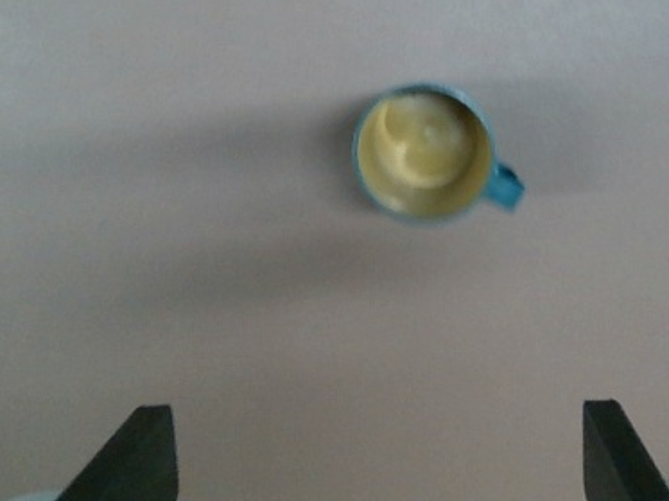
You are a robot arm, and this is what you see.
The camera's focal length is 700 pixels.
### pointing at the cup: required horizontal and vertical move
[mm] Use a full sentence.
The in-plane displacement between the gripper axis and the cup amounts to 13 mm to the right and 17 mm up.

### how far do I still have to push forward to be even with the cup
[mm] Use a full sentence.
The approach-axis offset between the TCP and the cup is 336 mm.

